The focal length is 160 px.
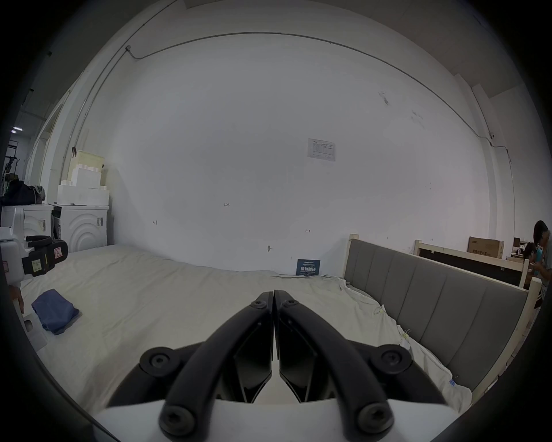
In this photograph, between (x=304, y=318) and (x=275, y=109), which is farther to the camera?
(x=275, y=109)

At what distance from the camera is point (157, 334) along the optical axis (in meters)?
0.34

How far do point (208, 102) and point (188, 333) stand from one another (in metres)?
1.61

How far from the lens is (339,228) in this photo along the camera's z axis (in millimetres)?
1192

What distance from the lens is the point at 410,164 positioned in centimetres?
118.3

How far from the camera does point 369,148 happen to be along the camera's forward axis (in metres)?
1.17

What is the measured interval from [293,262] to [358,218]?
610mm

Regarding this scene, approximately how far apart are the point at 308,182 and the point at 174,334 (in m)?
1.17

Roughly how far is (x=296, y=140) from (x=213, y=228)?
0.91 m

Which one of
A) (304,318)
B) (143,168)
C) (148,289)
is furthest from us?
(143,168)

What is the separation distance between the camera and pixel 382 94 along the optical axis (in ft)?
3.75

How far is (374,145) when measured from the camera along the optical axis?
1.17 metres

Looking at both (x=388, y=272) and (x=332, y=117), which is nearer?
(x=388, y=272)

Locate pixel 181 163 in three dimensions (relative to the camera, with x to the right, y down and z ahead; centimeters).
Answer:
(-77.0, -47.1, 113.0)

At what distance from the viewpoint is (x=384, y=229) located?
1206 millimetres

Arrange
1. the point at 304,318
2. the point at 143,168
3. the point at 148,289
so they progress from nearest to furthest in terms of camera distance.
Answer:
the point at 304,318, the point at 148,289, the point at 143,168

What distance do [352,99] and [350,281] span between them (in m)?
1.57

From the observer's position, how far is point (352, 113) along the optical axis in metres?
1.15

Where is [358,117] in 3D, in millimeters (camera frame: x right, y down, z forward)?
(732, -927, 1155)

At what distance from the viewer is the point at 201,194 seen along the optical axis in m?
1.15

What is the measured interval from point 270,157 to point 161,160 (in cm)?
94.2

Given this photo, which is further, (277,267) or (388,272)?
(277,267)

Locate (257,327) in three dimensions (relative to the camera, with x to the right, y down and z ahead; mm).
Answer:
(-9, 52, 69)
